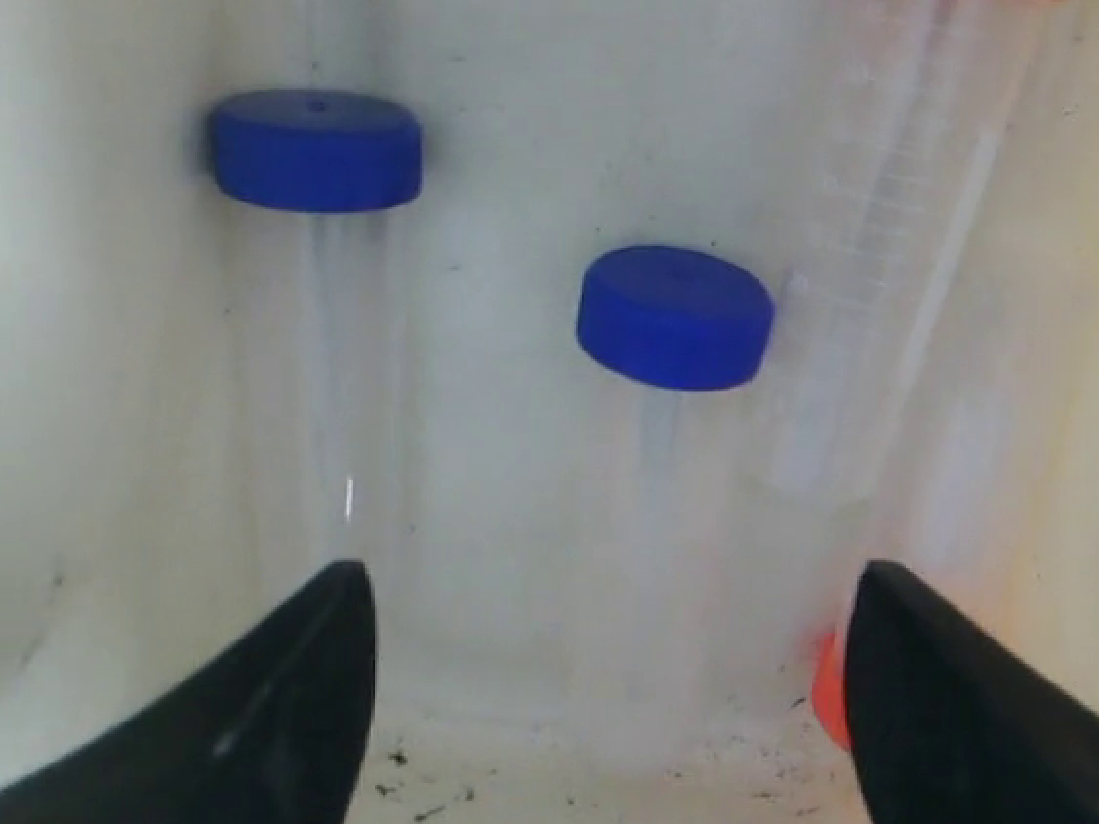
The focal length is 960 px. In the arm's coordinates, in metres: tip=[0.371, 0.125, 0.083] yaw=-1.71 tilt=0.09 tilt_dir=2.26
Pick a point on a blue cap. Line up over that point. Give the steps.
Blue cap: at (674, 319)
Where the gripper would land: (639, 370)
Offset right in the image ≈ 0.005 m
Offset up in the image ≈ 0.022 m
Image right, in the arm's axes = (cos(yaw), sin(yaw)) = (cos(-1.71), sin(-1.71)) = (-0.139, -0.990)
Image up, in the arm's axes = (-sin(yaw), cos(yaw)) = (0.990, -0.139)
Move = offset right × image right + offset up × image up = 0.005 × (-0.139, -0.990) + 0.022 × (0.990, -0.139) = (0.021, -0.008) m
New position = tip + move = (0.371, 0.125) + (0.021, -0.008) = (0.392, 0.117) m
Length of the move = √(0.021² + (-0.008)²) = 0.022 m
Lined up already (within 0.02 m)? 0.022 ≥ 0.02, so no
